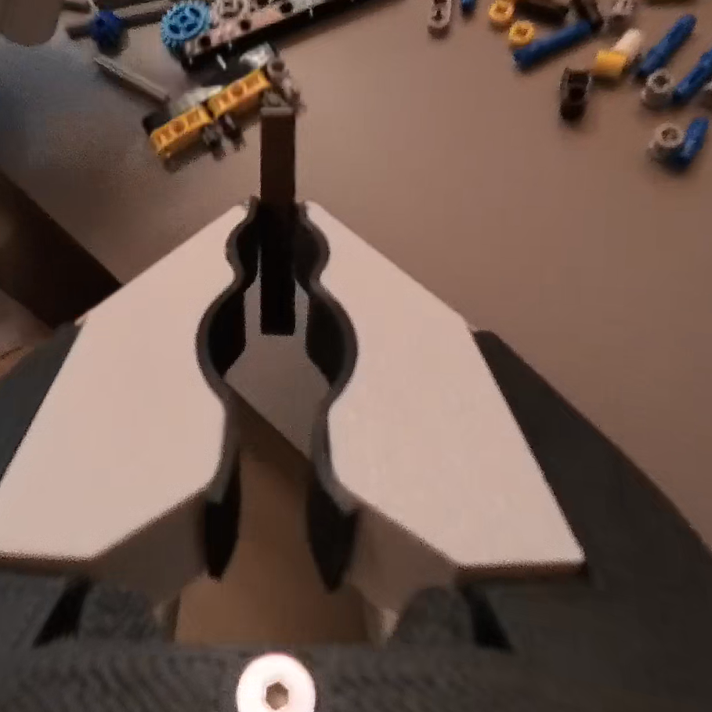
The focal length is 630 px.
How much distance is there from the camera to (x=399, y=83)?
207 mm

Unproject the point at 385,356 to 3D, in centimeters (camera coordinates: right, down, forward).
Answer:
(0.3, -0.1, 9.1)

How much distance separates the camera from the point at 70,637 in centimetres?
6.3

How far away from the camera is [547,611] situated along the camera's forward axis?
0.219 feet

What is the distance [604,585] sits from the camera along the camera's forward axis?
6.9cm

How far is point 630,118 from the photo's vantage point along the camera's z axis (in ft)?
0.636

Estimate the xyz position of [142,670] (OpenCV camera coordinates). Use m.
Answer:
(-0.018, 0.025, 0.054)

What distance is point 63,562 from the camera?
0.064 meters

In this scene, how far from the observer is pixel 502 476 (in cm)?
7.8

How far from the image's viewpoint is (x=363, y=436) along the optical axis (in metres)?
0.080

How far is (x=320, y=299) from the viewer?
0.103 m
